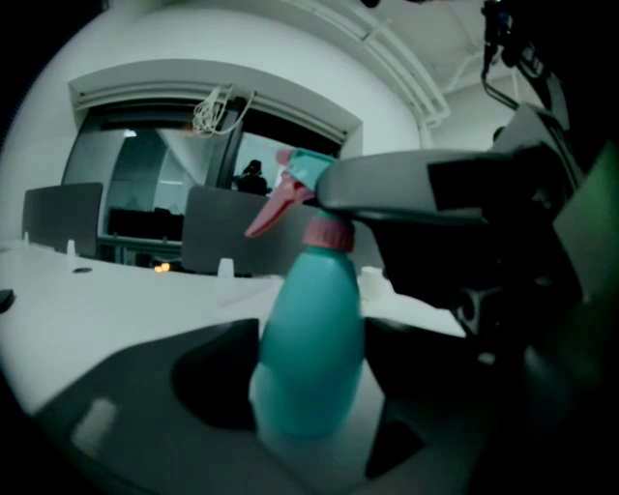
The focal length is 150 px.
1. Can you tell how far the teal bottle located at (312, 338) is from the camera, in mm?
67 millimetres.
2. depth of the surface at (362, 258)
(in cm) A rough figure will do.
59 centimetres.
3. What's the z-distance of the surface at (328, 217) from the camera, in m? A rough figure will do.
0.08 metres.
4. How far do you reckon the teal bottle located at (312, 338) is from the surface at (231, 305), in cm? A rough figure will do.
24 centimetres.
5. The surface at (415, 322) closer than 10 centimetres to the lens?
No.
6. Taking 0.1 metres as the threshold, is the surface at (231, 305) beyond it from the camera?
Yes.
